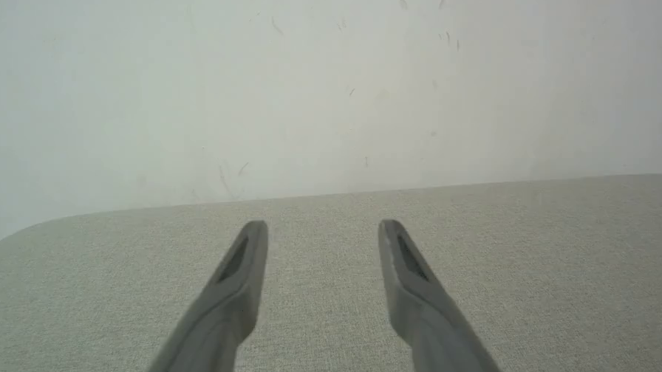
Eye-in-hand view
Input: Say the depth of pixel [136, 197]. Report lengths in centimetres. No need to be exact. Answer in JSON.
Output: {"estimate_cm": 66}
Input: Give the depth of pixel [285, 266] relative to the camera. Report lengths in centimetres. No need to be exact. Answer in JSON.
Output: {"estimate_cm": 36}
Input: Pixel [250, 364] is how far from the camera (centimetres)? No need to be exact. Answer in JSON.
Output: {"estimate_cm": 26}
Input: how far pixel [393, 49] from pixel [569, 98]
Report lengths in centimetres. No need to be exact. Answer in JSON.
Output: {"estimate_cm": 36}
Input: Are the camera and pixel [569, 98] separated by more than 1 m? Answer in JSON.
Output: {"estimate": false}
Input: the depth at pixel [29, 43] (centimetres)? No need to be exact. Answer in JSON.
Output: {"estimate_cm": 54}
